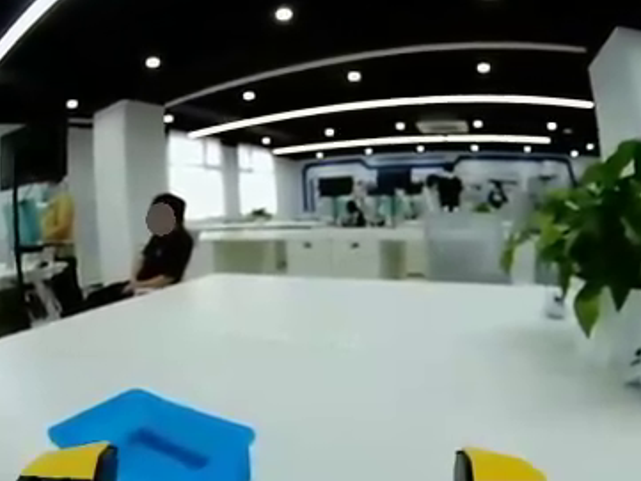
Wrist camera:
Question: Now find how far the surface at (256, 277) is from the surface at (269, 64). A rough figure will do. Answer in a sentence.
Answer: The Euclidean distance from the surface at (269, 64) to the surface at (256, 277) measures 10 feet.

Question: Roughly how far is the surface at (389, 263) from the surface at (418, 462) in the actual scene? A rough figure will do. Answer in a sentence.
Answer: The actual distance between the surface at (389, 263) and the surface at (418, 462) is close to 9 feet.

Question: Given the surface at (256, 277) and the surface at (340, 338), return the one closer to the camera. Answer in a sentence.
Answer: Measured from the camera, the closer of the surface at (256, 277) and the surface at (340, 338) is the surface at (340, 338).

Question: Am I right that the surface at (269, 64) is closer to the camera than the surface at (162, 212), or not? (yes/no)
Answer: no

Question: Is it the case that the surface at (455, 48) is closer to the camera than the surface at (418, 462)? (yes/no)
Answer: no

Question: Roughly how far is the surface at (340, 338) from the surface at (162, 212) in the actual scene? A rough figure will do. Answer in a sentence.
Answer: A straight line from the surface at (340, 338) to the surface at (162, 212) would be 6 feet long.

